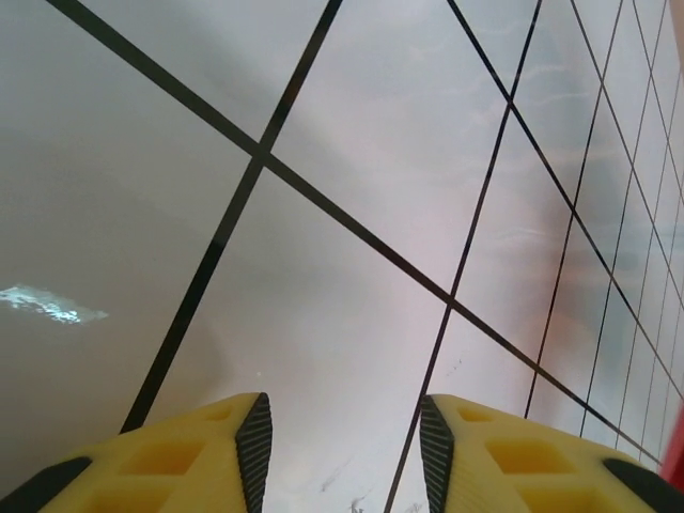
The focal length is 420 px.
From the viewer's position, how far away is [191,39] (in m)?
0.093

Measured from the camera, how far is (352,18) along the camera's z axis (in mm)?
125

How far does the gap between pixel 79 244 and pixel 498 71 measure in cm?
18.0

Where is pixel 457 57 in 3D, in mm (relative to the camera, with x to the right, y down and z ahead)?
(46, -79, 164)

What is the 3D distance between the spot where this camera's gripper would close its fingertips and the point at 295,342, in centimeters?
2.9

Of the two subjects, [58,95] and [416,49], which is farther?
[416,49]

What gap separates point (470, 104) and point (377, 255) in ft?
0.269

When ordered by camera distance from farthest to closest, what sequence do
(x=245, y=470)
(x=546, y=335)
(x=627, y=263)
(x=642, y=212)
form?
(x=642, y=212), (x=627, y=263), (x=546, y=335), (x=245, y=470)

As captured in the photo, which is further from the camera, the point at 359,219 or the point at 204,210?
the point at 359,219

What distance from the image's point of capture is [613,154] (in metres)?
0.311

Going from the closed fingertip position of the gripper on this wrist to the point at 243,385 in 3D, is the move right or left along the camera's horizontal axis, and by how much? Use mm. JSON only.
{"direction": "left", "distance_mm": 26}

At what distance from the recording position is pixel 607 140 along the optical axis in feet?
0.976

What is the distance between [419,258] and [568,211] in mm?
150

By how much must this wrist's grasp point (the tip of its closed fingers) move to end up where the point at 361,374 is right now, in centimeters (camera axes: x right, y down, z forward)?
(0.6, 0.3, 4.2)

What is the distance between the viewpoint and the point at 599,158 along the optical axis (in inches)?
11.28

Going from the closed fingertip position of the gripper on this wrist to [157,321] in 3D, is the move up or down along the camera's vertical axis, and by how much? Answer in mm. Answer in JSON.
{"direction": "up", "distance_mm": 21}

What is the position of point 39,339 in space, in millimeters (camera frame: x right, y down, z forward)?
(-55, 15, 76)

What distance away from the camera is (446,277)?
16.6 cm

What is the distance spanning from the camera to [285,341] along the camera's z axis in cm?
11.4

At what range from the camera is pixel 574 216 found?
26.0 centimetres

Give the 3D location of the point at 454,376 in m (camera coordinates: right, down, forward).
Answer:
(0.047, 0.048, 0.174)

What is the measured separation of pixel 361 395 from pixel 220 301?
0.198ft

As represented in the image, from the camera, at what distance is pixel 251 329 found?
4.21 inches

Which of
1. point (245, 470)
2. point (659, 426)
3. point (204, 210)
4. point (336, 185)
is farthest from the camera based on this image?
point (659, 426)

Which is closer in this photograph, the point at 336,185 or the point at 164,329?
the point at 164,329

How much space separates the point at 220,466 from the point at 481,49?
0.595 feet

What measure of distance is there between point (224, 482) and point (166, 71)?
0.081 metres
